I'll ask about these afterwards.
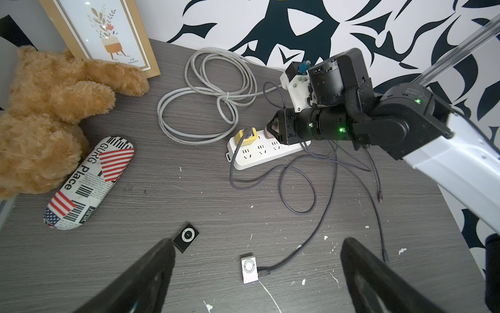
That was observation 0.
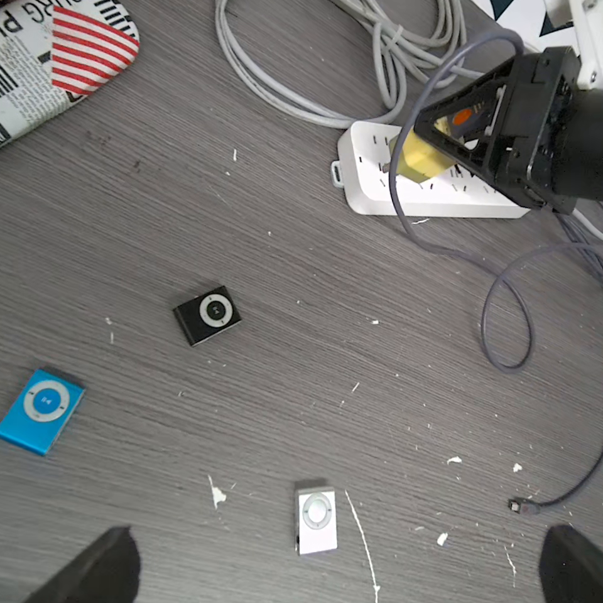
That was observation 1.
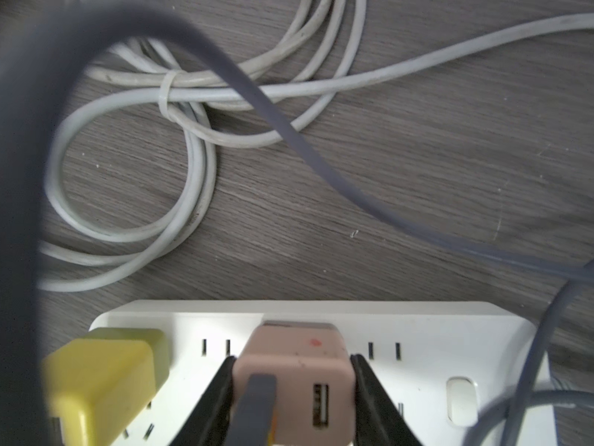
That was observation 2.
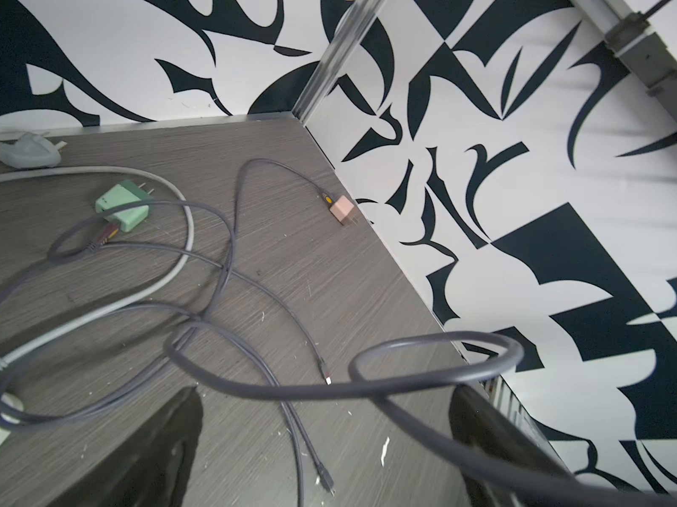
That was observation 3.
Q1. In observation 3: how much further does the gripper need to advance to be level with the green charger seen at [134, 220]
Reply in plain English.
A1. 9.8 inches forward.

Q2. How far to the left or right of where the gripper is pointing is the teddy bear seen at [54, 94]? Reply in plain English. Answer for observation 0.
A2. 12.6 inches to the left to line up with the teddy bear seen at [54, 94].

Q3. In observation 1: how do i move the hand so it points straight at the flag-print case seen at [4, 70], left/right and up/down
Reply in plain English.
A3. 7.8 inches to the left and 3.8 inches up, roughly.

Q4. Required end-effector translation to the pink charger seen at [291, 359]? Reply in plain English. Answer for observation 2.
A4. It needs 0.1 inches to the left, 0.7 inches up and 0.4 inches back.

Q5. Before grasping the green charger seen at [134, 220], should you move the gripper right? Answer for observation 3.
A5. No

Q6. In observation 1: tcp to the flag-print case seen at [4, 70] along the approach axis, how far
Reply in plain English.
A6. 9.0 inches from the fingertips.

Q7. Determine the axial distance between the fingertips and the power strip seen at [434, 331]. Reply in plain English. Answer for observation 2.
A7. Approx. 0.8 inches.

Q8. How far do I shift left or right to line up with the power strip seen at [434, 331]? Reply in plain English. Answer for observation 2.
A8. Probably 2.5 inches to the right.

